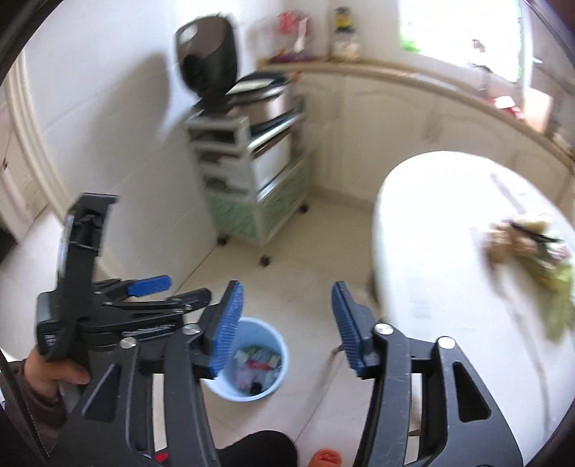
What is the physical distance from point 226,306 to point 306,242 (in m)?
1.07

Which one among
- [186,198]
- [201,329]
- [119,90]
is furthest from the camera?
[186,198]

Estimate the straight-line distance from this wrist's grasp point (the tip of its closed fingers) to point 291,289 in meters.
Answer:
0.88

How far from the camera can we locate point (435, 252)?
0.18 m

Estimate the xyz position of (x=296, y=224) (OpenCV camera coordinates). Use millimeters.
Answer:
(60, -46, 1255)

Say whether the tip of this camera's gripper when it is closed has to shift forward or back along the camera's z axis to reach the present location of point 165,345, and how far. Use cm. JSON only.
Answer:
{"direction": "back", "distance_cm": 5.9}

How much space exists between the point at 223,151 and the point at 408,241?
27.56 inches

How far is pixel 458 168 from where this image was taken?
290 mm

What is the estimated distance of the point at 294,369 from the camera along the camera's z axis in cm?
72.3

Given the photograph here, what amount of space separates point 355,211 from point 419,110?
2.308 ft

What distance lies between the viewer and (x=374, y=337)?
7.5 cm

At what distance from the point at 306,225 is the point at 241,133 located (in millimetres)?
708

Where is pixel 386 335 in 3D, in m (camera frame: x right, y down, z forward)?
(0.039, 0.039, 0.072)

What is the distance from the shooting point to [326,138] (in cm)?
105.6

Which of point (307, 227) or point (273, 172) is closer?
point (273, 172)

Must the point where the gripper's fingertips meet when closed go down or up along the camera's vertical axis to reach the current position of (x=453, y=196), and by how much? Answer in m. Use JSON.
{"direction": "up", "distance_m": 0.085}

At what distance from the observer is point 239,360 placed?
0.68 m

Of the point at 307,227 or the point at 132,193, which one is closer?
the point at 132,193

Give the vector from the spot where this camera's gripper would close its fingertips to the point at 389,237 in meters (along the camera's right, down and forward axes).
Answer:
(0.099, -0.032, 0.071)

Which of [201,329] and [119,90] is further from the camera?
[119,90]

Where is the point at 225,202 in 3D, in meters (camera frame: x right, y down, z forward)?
(-0.267, -0.131, 0.953)

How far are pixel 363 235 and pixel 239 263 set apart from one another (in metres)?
0.67

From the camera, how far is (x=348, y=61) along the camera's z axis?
3.307 feet

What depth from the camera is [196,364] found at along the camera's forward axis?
63mm

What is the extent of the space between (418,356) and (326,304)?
892mm

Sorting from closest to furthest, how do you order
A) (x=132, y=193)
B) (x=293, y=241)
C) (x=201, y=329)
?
(x=201, y=329) < (x=132, y=193) < (x=293, y=241)

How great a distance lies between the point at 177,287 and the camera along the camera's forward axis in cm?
101.0
